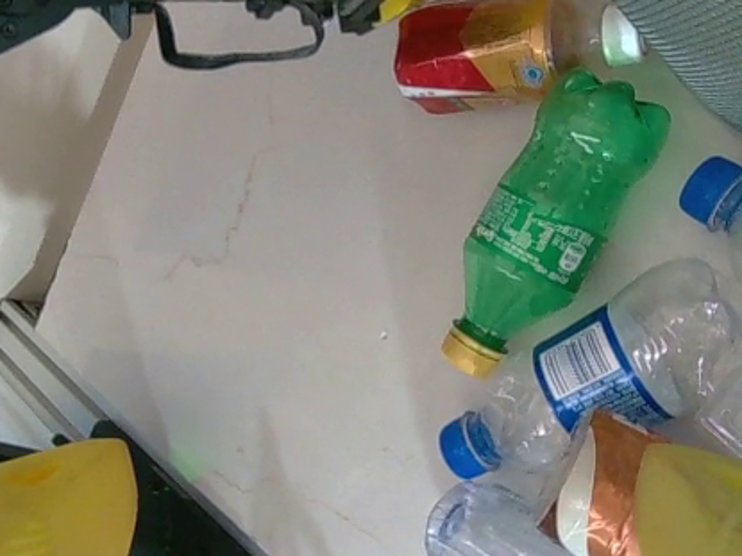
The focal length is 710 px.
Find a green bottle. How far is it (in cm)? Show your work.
Position in the image: (560, 199)
Edge pixels: (469, 351), (627, 83)
Span in pixels = √((627 - 469)² + (351 - 83)²) = 311 px
True span ≈ 15.0 cm
Distance = focal length · true span / span in pixels = 710 · 15.0 / 311 = 34.2 cm
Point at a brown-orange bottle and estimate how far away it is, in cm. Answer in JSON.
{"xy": [612, 501], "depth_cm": 25.5}
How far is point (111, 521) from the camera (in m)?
0.09
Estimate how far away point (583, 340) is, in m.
0.31
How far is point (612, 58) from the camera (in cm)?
35.1
